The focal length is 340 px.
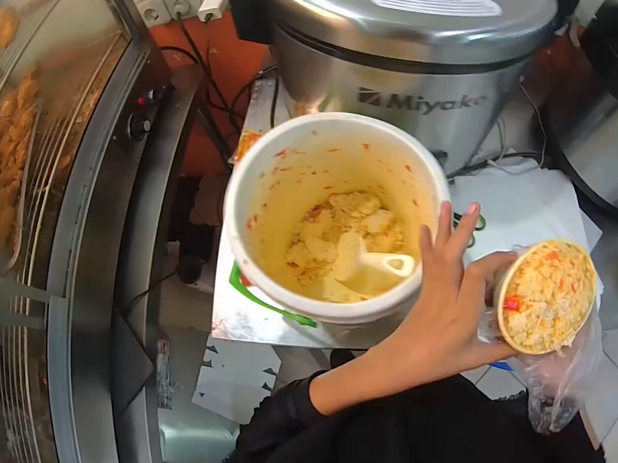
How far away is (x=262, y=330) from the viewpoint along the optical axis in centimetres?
52.3

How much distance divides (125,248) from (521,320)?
25.05 inches

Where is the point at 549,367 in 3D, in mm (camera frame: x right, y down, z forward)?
(187, 114, 205)

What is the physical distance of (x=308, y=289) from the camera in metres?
0.505

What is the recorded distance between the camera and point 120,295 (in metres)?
0.553

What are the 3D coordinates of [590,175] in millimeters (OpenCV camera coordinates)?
(501, -104, 449)

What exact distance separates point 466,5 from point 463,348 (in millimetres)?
301

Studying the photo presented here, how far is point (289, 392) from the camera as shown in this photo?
0.314m

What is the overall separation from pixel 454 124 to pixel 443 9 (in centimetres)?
22.6

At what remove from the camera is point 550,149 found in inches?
20.90

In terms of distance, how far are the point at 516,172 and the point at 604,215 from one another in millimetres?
230

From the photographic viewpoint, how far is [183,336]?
119.5cm

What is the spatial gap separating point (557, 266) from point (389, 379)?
0.156 meters

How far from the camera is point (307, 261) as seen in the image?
0.499 meters

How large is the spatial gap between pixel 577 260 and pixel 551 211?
0.399 metres

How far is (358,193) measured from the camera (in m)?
0.488

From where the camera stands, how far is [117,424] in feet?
1.598

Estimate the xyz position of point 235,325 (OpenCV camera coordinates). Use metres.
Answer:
(-0.123, 0.150, 0.529)
